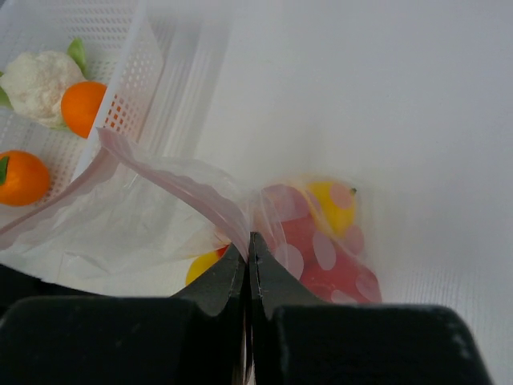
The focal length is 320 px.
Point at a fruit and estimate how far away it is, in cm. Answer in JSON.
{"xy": [24, 174], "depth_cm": 42.3}
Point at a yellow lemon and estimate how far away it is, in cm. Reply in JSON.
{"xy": [332, 200], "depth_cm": 34.4}
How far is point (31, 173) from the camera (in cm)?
43.0
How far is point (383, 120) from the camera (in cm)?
35.1
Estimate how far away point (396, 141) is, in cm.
34.1
